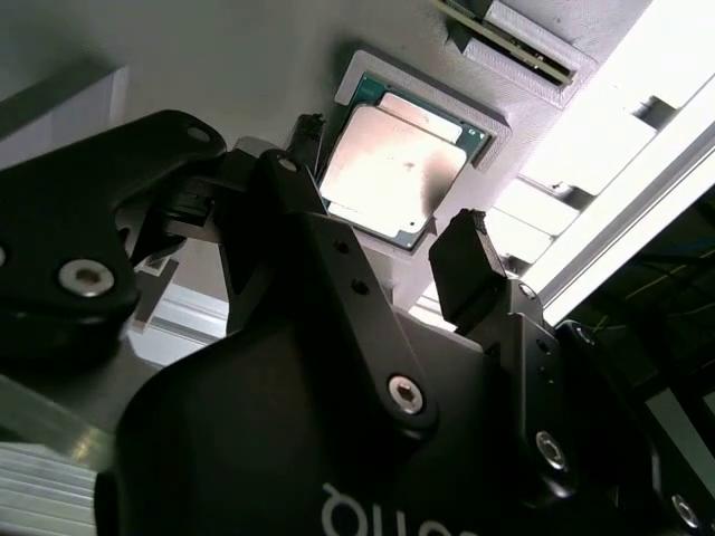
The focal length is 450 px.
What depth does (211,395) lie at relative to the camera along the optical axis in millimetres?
62

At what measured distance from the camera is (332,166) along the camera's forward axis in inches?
6.02

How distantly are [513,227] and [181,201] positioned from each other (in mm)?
141

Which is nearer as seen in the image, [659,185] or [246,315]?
[246,315]

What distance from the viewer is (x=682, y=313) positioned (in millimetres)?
1308

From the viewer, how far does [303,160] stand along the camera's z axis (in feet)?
0.405

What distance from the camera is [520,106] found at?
5.95 inches

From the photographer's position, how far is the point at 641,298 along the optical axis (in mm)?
1272

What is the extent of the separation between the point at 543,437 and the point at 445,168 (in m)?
0.098

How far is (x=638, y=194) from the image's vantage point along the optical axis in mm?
179

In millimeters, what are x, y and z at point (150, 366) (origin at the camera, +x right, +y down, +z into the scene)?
(-32, 16, 68)

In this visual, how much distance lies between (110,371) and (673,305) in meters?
1.566

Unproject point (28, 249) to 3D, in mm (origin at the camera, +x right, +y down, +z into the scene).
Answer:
(-46, -2, 61)

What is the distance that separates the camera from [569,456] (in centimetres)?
7.6

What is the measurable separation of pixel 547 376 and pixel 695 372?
1.256 m

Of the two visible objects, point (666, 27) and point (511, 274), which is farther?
point (511, 274)

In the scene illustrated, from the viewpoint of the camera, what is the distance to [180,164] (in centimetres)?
9.4

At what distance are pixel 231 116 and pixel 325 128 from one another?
0.111 feet

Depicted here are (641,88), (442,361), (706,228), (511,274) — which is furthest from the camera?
(706,228)

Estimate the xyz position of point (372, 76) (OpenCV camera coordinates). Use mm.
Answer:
(5, -59, 136)

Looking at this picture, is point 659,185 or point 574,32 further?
point 659,185

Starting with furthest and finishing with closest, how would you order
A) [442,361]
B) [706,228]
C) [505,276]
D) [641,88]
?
[706,228] → [641,88] → [505,276] → [442,361]

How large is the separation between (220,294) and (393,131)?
0.120 metres
